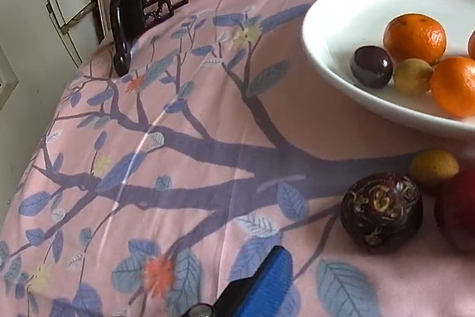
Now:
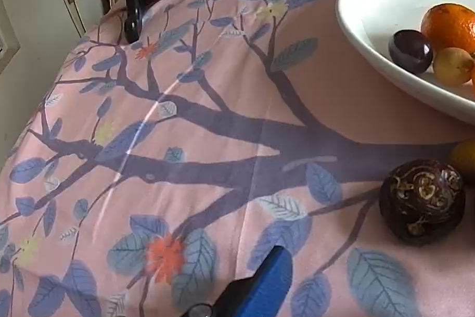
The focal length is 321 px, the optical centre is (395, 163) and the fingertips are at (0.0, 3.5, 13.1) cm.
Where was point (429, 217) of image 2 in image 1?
[384, 228]
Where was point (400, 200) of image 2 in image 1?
[356, 213]
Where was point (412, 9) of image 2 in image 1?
[379, 21]
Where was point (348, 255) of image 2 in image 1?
[316, 265]
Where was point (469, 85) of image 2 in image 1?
[429, 94]
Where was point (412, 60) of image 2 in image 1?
[372, 75]
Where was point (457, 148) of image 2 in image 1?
[416, 158]
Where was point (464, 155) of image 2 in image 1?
[421, 167]
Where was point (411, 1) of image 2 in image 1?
[379, 12]
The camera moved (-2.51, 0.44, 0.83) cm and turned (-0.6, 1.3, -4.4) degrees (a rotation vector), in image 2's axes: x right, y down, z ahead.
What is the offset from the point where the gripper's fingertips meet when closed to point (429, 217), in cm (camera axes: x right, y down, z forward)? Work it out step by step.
Same point in image 1: (384, 228)
Lens distortion: small
With the camera's turn undone = (384, 228) rotated by (0.6, -1.3, 4.4) degrees = (372, 223)
Shift in x = 372 - 429 = -57 px
Pixels from centre = 372 - 395 = -23 px
Depth = (focal length * move right - pixels from centre * move ahead) / shift = (321 * (-2.51) - (-23) * 0.83) / (-57) = (-805.71 - (-19.09)) / (-57) = -786.62 / (-57) = 13.8 cm
Right of the camera = (x - centre x) * depth / focal length = (429 - 395) * 13.8 / 321 = 1.5 cm
Down from the camera = (y - centre y) * depth / focal length = (217 - 163) * 13.8 / 321 = 2.3 cm
From the fingertips = (right, down, depth) - fingertips = (1.5, 2.3, 13.8) - (0.0, 3.5, 13.1) = (1.5, -1.2, 0.7) cm
Is that point where the fingertips would close? maybe
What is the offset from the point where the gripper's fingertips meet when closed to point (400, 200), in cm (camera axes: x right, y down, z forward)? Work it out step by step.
Same point in image 1: (356, 213)
Lens distortion: small
With the camera's turn undone = (356, 213) rotated by (0.6, -1.3, 4.4) degrees = (345, 206)
Shift in x = 345 - 400 = -55 px
Pixels from centre = 345 - 395 = -50 px
Depth = (focal length * move right - pixels from centre * move ahead) / shift = (321 * (-2.51) - (-50) * 0.83) / (-55) = (-805.71 - (-41.5)) / (-55) = -764.21 / (-55) = 13.9 cm
Right of the camera = (x - centre x) * depth / focal length = (400 - 395) * 13.9 / 321 = 0.2 cm
Down from the camera = (y - centre y) * depth / focal length = (200 - 163) * 13.9 / 321 = 1.6 cm
From the fingertips = (right, down, depth) - fingertips = (0.2, 1.6, 13.9) - (0.0, 3.5, 13.1) = (0.2, -1.9, 0.8) cm
Is that point where the fingertips would close? maybe
